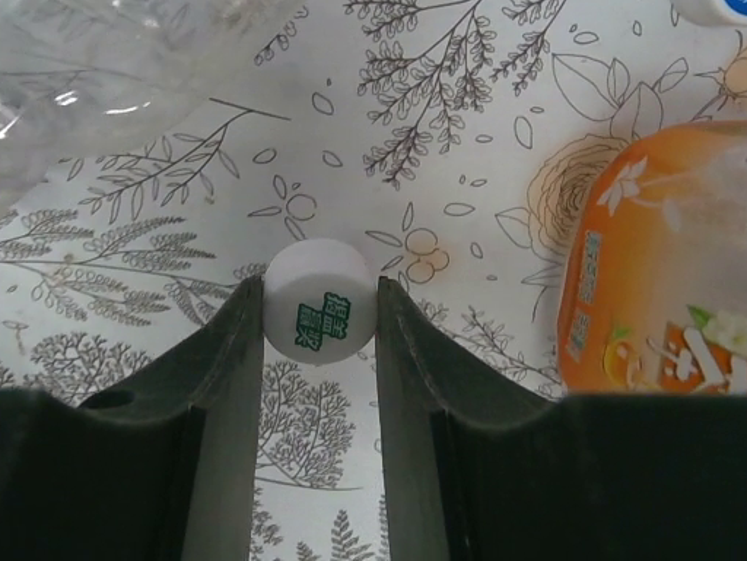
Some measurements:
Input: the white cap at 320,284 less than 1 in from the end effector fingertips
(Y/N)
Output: Y
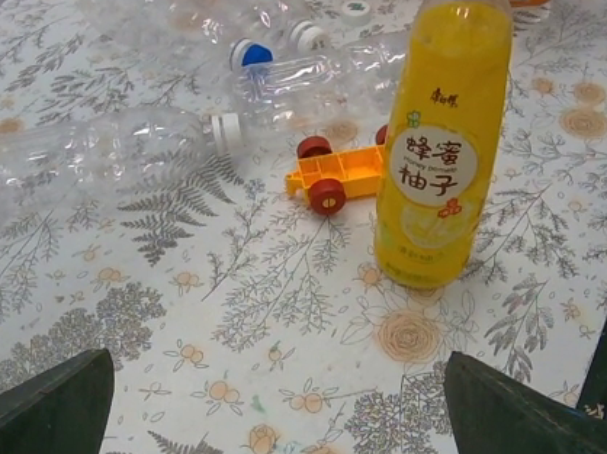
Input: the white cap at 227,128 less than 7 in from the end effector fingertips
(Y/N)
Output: N
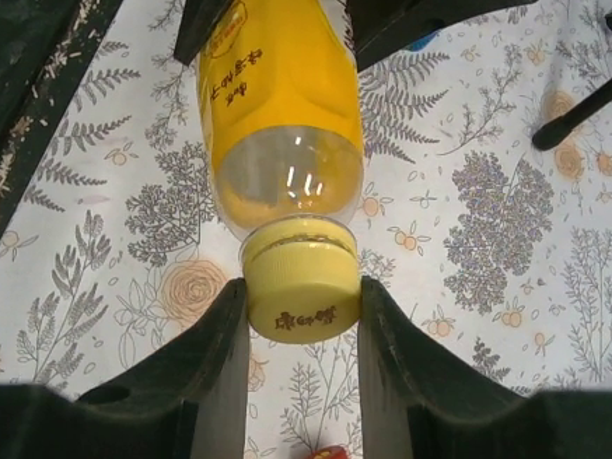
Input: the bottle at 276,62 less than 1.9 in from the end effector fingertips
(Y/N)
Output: N
